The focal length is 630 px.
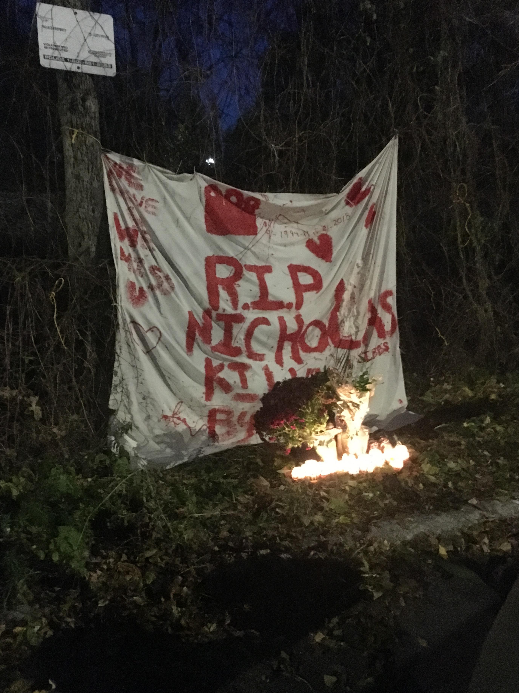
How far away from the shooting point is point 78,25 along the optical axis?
4.34 meters

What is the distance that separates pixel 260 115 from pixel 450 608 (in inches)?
168

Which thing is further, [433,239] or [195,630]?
[433,239]

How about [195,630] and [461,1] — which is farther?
[461,1]

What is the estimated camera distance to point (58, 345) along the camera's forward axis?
4498 mm

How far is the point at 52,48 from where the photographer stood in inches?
168

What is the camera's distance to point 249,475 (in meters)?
4.68

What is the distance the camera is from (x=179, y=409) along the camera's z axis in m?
4.81

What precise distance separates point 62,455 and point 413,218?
13.2ft

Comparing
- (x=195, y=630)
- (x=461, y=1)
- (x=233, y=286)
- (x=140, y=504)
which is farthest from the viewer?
(x=461, y=1)

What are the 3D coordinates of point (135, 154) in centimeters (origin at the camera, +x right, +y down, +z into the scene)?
(-105, -162, 538)

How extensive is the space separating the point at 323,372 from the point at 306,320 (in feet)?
1.65

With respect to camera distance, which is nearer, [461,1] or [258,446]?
[258,446]

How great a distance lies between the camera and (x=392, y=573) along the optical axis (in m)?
3.54

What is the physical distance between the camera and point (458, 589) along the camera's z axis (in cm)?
341

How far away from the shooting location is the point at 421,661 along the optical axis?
283 centimetres

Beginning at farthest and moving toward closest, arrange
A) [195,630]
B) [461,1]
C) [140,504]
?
[461,1] > [140,504] > [195,630]

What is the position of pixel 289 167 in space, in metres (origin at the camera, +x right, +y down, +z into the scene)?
(0.27, -1.58, 5.66)

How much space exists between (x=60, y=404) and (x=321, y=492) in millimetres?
1944

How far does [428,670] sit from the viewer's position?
276 cm

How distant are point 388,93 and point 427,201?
1.09 meters

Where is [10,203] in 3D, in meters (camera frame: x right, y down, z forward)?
(-1.83, -1.05, 4.68)

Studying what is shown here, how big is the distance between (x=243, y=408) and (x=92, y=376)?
1217mm
